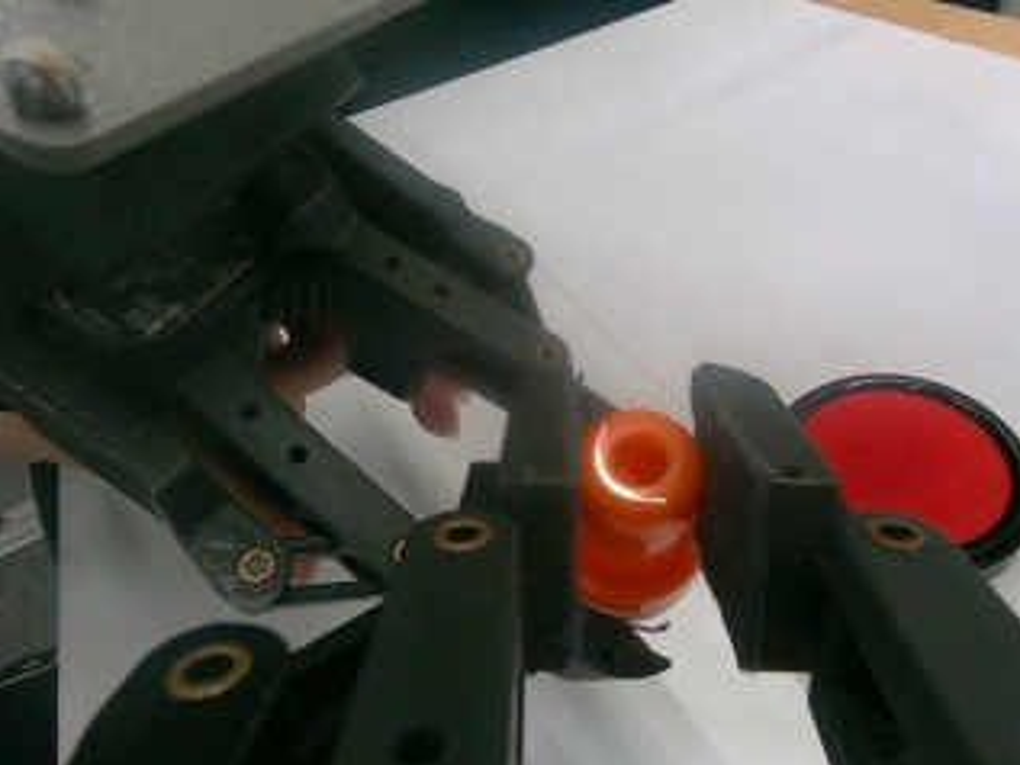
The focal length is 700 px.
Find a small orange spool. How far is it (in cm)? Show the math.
Position in the image: (638, 454)
Edges: (632, 618), (646, 413)
Size in pixels = sqrt((646 - 632)^2 + (618 - 413)^2) = 205 px
True size: about 2.9 cm
Distance from the camera = focal length * true size / size in pixels = 700 * 2.9 / 205 = 9.9 cm
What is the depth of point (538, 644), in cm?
7.3
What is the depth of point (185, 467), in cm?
9.9
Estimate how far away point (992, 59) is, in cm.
38.2
